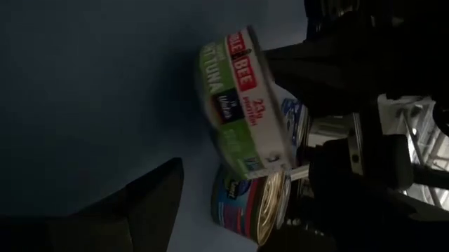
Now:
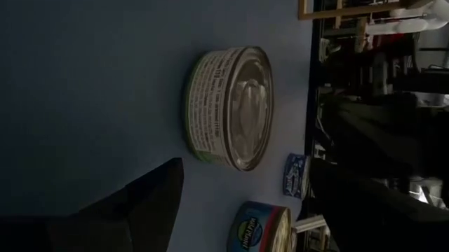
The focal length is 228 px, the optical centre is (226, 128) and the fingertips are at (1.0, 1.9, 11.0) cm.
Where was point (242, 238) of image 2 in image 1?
[228, 187]
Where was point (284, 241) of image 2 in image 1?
[277, 187]
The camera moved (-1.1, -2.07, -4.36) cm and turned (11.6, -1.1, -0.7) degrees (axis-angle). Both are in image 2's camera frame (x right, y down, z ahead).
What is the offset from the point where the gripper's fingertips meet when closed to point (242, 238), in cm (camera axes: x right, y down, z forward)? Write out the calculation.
In image 1: (228, 187)
Lens distortion: small
Without the rotation = (228, 187) rotated by (-11.6, 1.1, 0.7) degrees = (232, 240)
Disparity in x = 232 − 242 = -10 px
Pixels from centre = 232 − 226 = 6 px
Depth = (focal length × move right − pixels from centre × move ahead) / disparity = (228 × (-1.1) − 6 × (-4.36)) / (-10) = (-250.8 − (-26.16)) / (-10) = -224.64 / (-10) = 22.5 cm
Right of the camera = (x − centre x) × depth / focal length = (242 − 226) × 22.5 / 228 = 1.6 cm
Down from the camera = (y − centre y) × depth / focal length = (238 − 128) × 22.5 / 228 = 10.9 cm
Offset = (right, down, depth) − fingertips = (1.6, 10.9, 22.5) − (1.0, 1.9, 11.0) = (0.6, 9.0, 11.5) cm
Between the fingers? no
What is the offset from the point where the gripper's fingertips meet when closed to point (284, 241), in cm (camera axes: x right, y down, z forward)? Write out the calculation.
In image 1: (277, 187)
Lens distortion: small
Without the rotation = (277, 187) rotated by (-11.6, 1.1, 0.7) degrees = (285, 241)
Disparity in x = 285 − 284 = 1 px, too small to triangulate
Depth ≈ 24.1 cm
Right of the camera ≈ 6.2 cm
Down from the camera ≈ 12.1 cm
Offset = (right, down, depth) − fingertips = (6.2, 12.1, 24.1) − (1.0, 1.9, 11.0) = (5.2, 10.2, 13.1) cm
Between the fingers? no
